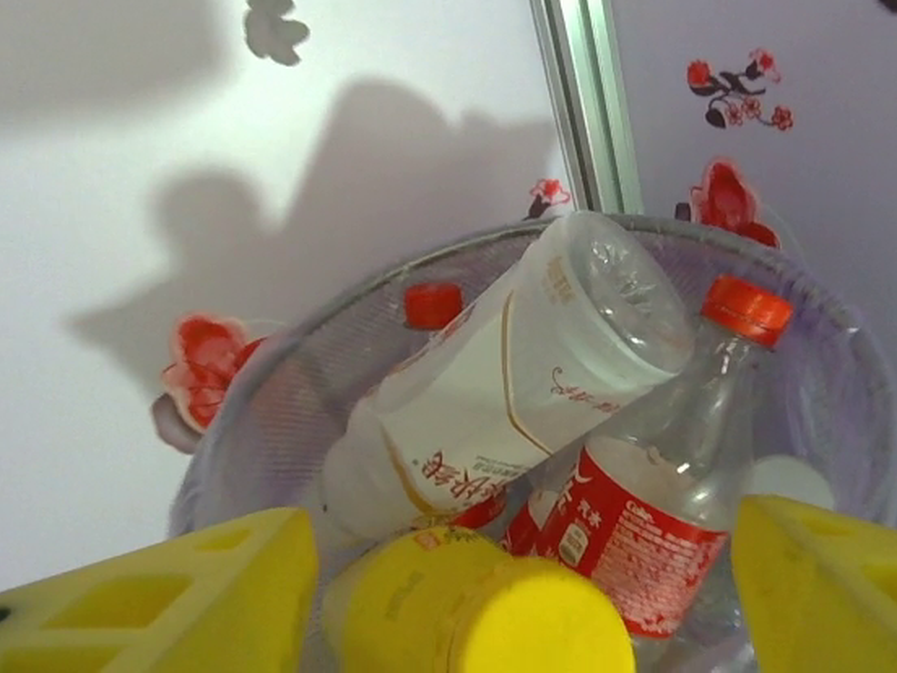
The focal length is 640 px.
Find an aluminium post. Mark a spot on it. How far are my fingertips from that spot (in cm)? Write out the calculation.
Where the fingertips would meet: pixel (523, 531), depth ≈ 9.3 cm
Aluminium post: pixel (576, 56), depth ≈ 39.0 cm
Ahead = object depth - fingertip depth = 39.0 - 9.3 = 29.7 cm
Right of the fingertips ≈ 3.8 cm
Down from the fingertips ≈ -17.7 cm
Straight-line distance = √(ahead² + right² + down²) = √(29.7² + 3.8² + (-17.7)²) = 34.8 cm
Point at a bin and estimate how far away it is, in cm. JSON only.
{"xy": [288, 399], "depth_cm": 28.5}
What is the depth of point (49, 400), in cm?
34.7
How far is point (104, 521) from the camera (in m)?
0.386
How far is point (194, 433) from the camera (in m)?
0.393
